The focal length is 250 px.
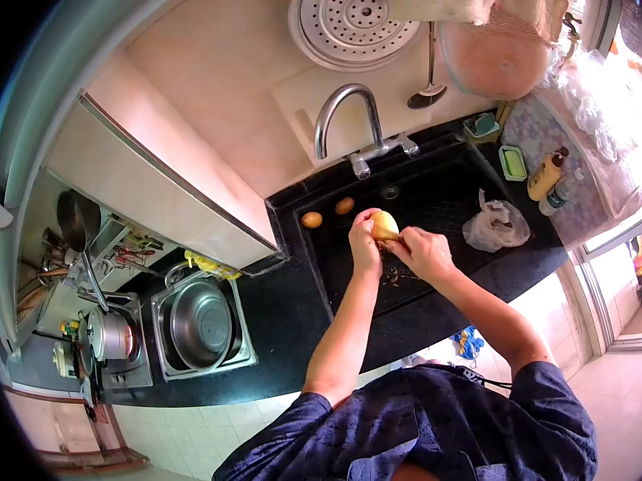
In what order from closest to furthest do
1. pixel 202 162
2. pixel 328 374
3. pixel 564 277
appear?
pixel 328 374 → pixel 202 162 → pixel 564 277

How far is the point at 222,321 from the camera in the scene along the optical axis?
87.4 centimetres

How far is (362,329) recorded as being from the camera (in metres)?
0.42

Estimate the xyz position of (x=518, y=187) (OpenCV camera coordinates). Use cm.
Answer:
(65.1, -18.2, 60.9)

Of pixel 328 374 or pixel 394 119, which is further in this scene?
pixel 394 119

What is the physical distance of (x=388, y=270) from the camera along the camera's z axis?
2.326 feet

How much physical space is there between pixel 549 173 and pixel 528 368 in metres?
0.57

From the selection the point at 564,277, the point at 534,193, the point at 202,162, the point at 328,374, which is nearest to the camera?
the point at 328,374

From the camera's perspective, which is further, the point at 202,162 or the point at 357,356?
the point at 202,162

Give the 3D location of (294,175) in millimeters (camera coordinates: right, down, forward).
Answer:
(-80, -192, 711)

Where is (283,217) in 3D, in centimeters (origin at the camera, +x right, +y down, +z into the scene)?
(-12.4, -7.6, 81.5)

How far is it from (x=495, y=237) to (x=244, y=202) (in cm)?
67.4

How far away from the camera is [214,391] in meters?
0.68

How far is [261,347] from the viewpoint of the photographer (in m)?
0.69

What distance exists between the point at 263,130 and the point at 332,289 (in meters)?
0.51

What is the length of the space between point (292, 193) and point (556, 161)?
82.5 cm

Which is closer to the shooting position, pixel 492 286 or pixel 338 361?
pixel 338 361

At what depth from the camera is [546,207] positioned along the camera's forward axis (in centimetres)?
50.9

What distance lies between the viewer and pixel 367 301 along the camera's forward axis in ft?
1.41

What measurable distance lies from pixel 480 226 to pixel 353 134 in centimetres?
44.0

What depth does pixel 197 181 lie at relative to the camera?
1.327 ft

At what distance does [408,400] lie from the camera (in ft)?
0.98

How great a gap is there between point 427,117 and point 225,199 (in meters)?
0.56
